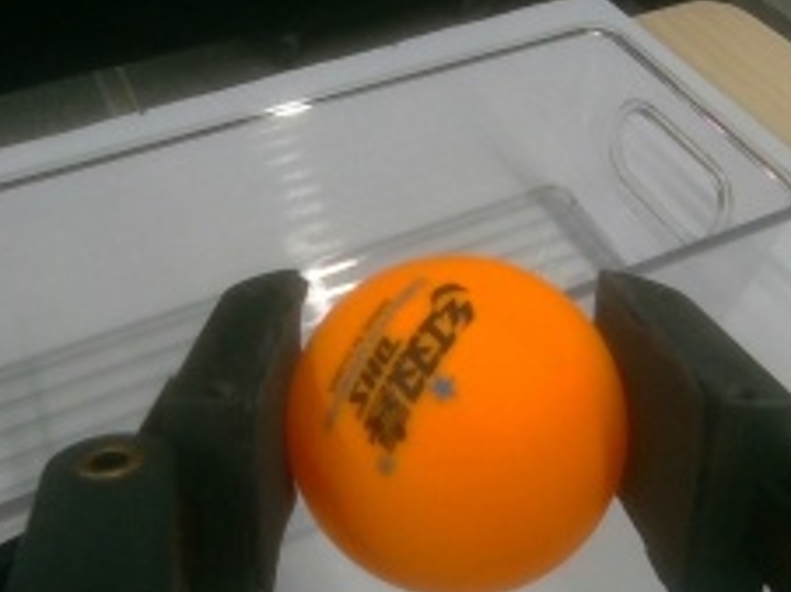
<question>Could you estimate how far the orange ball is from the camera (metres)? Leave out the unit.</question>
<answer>0.074</answer>
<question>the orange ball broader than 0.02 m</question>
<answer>Yes</answer>
